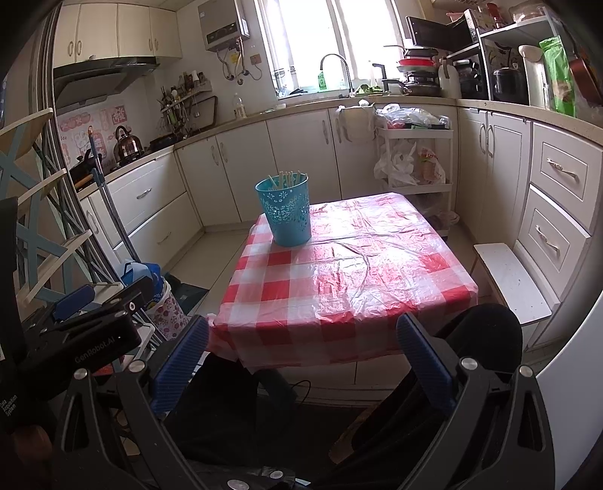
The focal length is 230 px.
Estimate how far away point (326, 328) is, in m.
0.374
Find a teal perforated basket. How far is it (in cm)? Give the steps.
Location: (285, 206)
Opposite edges: (265, 214), (309, 208)
Size in the image = sqrt((309 - 265)^2 + (214 - 208)^2) = 44 px
Physical size: about 10.8 cm
Depth = focal length * physical size / size in the image = 230 * 10.8 / 44 = 56.5 cm
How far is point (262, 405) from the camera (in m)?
0.644
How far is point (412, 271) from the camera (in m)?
0.432
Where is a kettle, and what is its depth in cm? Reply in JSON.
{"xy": [128, 148], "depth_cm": 122.7}
